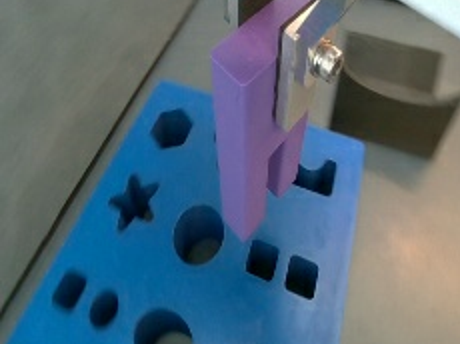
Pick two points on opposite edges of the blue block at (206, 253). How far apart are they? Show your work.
Physical span ≈ 23.4 cm
Edge pixels: (68, 236), (346, 271)
Span in pixels = √((346 - 68)² + (271 - 236)²) = 280 px
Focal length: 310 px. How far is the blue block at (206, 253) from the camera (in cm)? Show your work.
Depth = focal length × physical span / span in pixels = 310 × 23.4 / 280 = 25.9 cm
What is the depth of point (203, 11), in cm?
50.2
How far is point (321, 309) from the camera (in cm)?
23.3
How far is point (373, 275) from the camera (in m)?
0.295
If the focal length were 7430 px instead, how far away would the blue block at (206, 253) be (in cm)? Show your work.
Depth = focal length × physical span / span in pixels = 7430 × 23.4 / 280 = 620.9 cm
